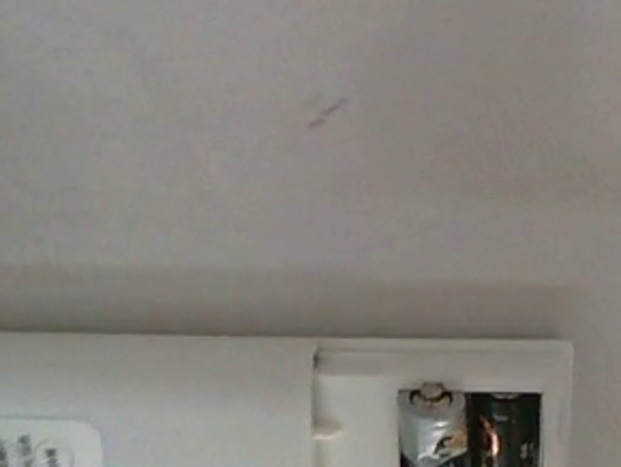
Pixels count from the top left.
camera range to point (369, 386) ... 12.3 centimeters
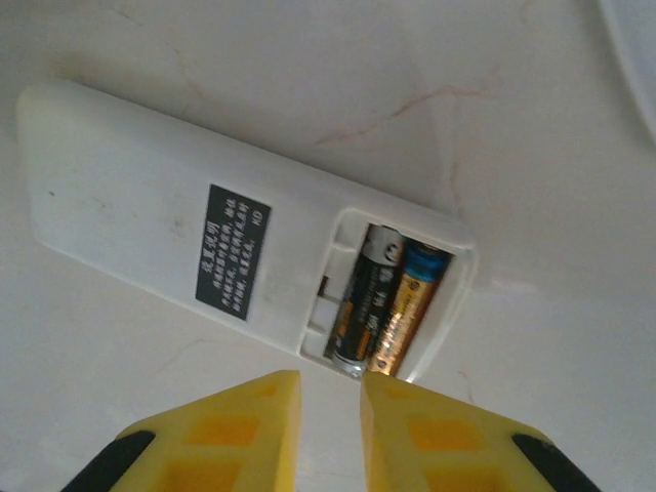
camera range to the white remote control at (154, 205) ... 11.1 centimeters
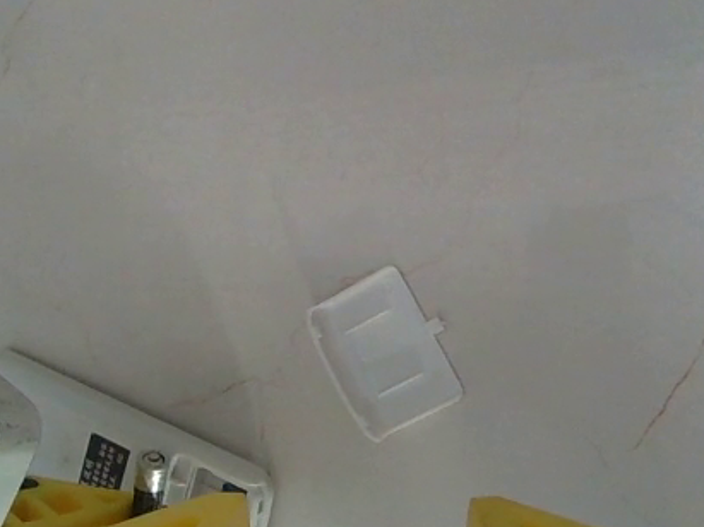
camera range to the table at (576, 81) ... 20.0 centimeters
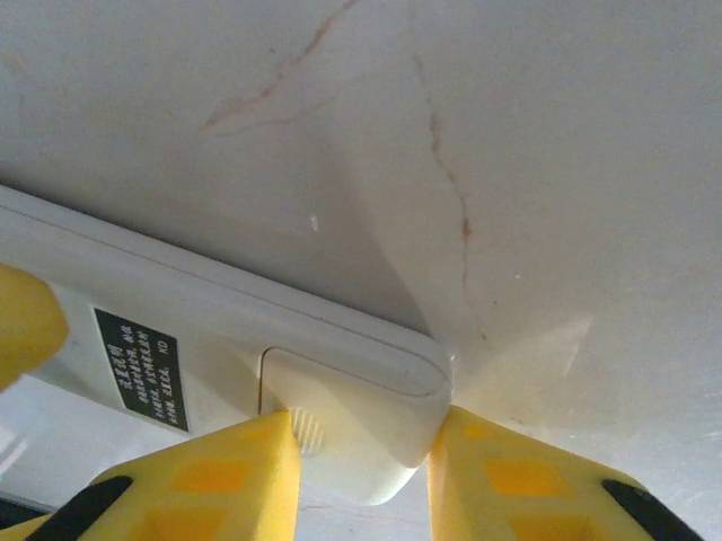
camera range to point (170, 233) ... 8.8 centimeters
